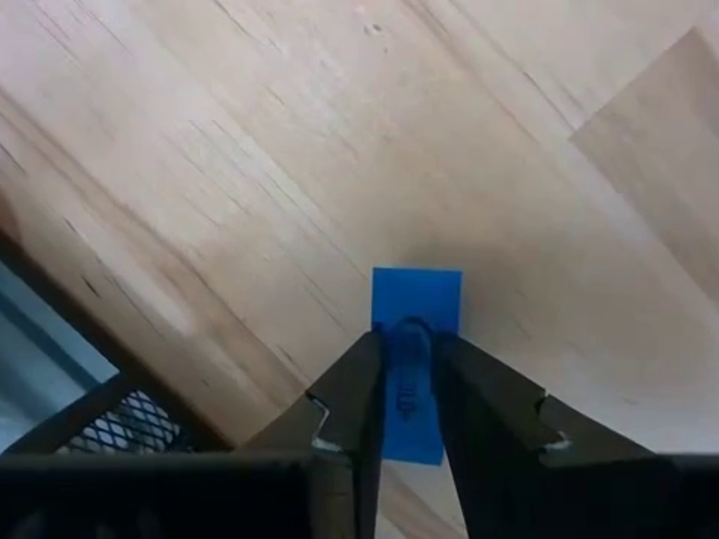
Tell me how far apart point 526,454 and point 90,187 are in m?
0.11

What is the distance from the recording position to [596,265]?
103mm

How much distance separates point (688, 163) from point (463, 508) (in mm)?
81

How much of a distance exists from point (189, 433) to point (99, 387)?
1.03 inches

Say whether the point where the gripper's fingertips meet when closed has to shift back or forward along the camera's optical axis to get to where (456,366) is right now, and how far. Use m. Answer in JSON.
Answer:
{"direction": "back", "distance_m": 0.022}

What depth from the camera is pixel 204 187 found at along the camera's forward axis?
0.11 meters

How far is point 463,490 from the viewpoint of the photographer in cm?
8.4

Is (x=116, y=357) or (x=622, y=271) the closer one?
(x=622, y=271)

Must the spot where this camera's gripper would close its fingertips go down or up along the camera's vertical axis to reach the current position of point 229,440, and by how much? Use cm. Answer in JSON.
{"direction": "down", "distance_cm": 2.4}

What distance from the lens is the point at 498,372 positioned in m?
0.08

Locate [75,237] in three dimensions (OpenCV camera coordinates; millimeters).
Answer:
(-69, -8, 119)

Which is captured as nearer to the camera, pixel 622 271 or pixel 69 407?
pixel 622 271

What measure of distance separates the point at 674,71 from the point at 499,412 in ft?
0.25

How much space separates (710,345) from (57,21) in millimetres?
160

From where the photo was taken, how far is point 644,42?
93mm

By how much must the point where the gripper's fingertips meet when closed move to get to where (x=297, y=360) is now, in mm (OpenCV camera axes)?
(-29, 2, 9)

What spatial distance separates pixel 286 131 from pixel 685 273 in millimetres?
91

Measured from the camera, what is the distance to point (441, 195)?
105 millimetres

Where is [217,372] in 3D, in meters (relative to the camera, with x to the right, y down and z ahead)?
(-0.035, 0.026, 0.121)

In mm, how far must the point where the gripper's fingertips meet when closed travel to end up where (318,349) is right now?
24

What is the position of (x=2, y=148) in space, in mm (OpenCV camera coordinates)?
(-85, -29, 117)

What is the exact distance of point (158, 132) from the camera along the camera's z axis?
110 millimetres

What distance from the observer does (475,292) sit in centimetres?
10.8

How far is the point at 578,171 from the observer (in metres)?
0.10

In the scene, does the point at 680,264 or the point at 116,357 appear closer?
the point at 680,264
